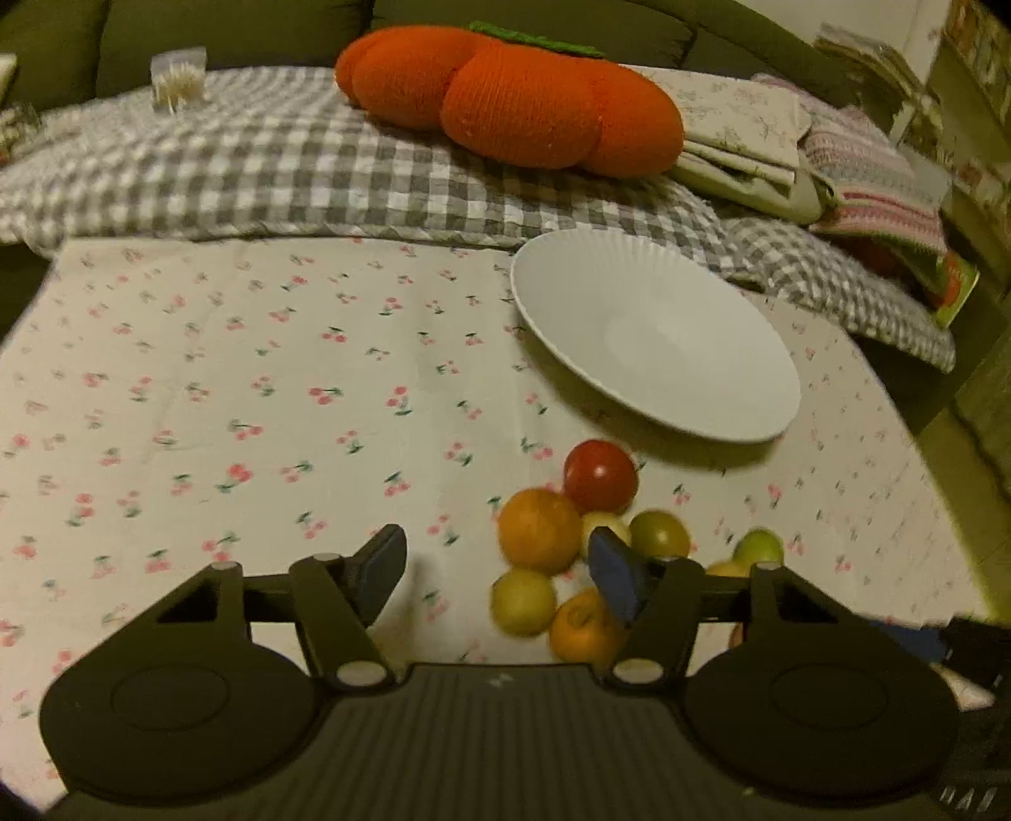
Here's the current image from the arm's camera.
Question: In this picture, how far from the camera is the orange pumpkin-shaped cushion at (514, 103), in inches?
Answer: 12 inches

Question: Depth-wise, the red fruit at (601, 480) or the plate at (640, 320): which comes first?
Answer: The red fruit

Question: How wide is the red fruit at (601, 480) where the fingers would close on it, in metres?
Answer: 0.04 metres

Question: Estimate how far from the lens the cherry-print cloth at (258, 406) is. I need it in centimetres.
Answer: 22 centimetres

